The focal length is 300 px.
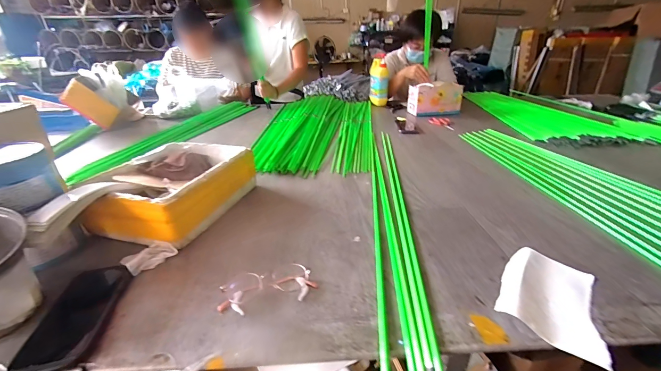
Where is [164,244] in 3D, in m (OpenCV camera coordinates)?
(-0.286, 0.101, 0.512)

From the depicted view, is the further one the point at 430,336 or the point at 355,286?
the point at 355,286

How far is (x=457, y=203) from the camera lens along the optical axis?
65.0cm

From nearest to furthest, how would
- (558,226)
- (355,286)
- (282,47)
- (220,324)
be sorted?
(220,324) < (355,286) < (558,226) < (282,47)

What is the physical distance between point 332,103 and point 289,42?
1.398 feet

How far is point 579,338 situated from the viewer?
1.159 feet

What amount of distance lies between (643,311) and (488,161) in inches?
21.33

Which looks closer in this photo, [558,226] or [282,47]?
[558,226]

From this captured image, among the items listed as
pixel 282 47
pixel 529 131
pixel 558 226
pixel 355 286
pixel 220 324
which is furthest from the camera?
pixel 282 47

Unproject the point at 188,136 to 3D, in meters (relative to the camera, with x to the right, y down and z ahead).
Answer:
(-0.563, -0.195, 1.179)

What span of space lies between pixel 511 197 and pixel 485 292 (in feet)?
1.068

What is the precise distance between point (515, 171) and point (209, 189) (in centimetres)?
77.5

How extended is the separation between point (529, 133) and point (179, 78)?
154.5 centimetres

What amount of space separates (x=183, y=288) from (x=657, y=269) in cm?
72.3

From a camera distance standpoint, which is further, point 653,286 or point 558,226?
point 558,226

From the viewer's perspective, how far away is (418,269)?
1.499 feet

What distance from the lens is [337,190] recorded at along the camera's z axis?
27.97 inches

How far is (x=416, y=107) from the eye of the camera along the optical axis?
1.306 m

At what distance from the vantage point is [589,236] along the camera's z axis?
1.735 ft

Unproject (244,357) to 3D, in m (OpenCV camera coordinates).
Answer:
(-0.102, 0.205, 0.354)

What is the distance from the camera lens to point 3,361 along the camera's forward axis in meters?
0.350

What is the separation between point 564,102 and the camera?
1.495m

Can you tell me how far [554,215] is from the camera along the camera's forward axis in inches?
23.41
